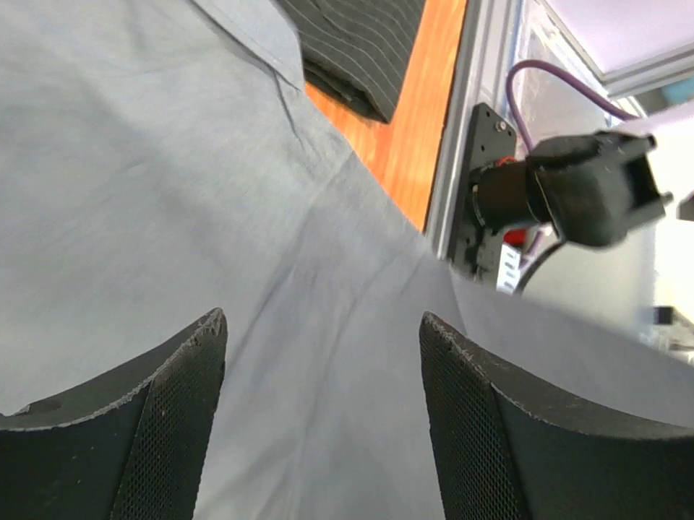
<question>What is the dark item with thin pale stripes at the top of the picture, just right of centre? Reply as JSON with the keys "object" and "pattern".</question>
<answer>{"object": "folded cloth", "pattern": "striped"}</answer>
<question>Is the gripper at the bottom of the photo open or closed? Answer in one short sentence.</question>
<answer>The gripper is open.</answer>
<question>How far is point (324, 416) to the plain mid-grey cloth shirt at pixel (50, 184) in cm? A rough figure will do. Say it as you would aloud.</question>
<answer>twenty-three centimetres</answer>
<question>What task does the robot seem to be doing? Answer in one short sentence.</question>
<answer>It seems to be handling or folding cloth on a table.</answer>
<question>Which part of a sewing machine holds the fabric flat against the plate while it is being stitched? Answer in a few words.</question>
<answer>The presser foot</answer>
